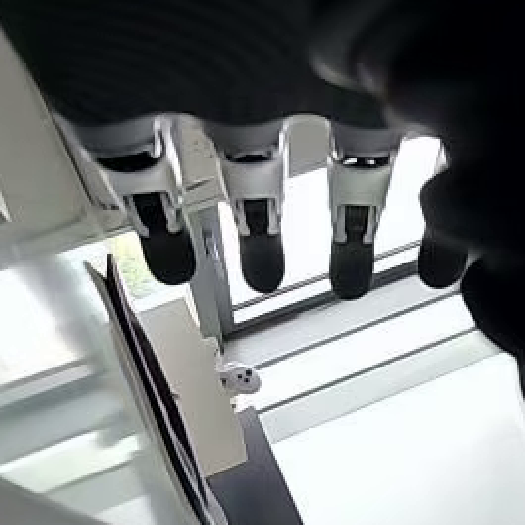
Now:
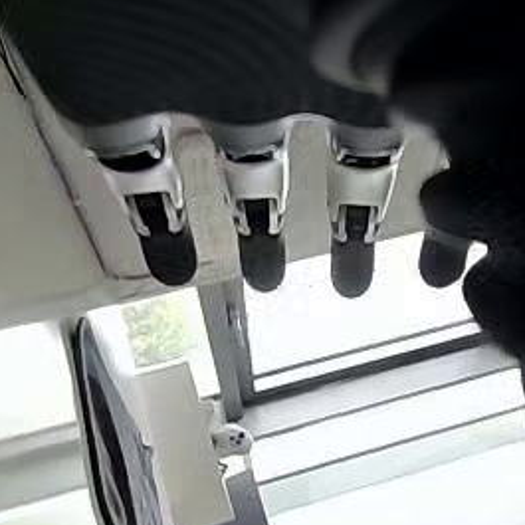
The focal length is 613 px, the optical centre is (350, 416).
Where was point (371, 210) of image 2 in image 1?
on the gripper
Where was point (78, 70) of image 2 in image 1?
on the gripper
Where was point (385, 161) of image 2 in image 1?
on the gripper
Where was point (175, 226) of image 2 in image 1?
on the gripper
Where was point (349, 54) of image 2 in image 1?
on the gripper
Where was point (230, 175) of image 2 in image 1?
on the gripper
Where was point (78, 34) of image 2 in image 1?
on the gripper
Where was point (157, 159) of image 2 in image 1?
on the gripper
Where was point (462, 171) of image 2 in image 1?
on the gripper
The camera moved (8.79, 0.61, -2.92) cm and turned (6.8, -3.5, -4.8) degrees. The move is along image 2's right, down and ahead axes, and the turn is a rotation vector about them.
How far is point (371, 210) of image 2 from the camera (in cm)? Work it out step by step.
Match in image 1: it moves with the camera, so can't triangulate
Depth by eye ≈ 16.3 cm
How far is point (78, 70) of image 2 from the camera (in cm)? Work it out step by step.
Match in image 1: it moves with the camera, so can't triangulate
Depth by eye ≈ 7.5 cm
